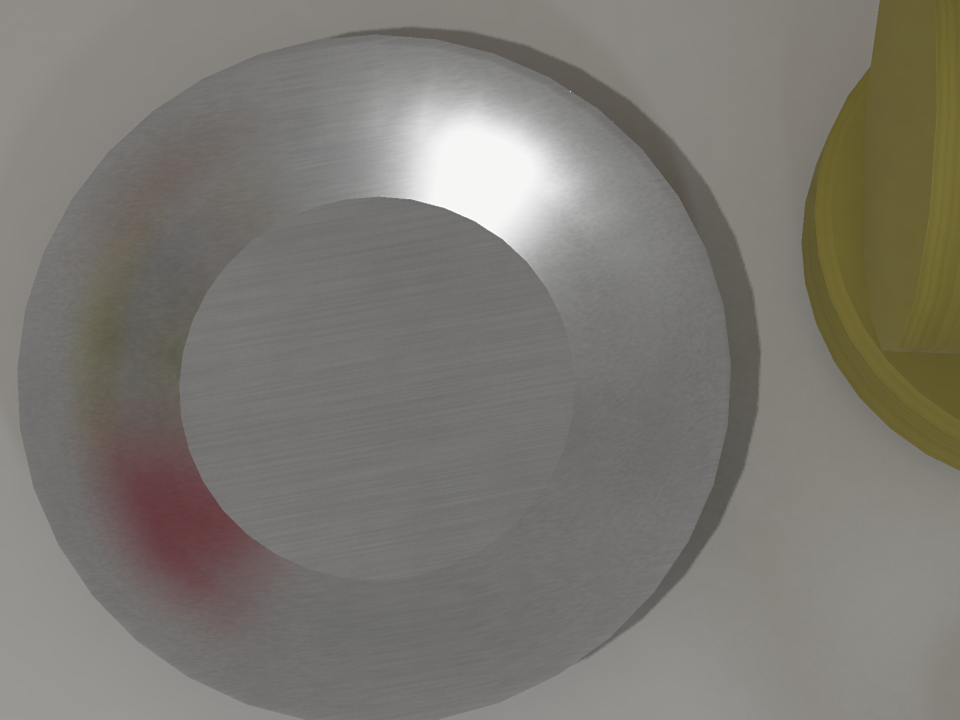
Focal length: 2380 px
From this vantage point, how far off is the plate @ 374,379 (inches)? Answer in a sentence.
Its depth is about 27.0 in.
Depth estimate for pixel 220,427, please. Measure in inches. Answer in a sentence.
It's 26.9 in away.
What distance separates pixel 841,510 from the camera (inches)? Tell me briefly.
Close to 26.8 in.
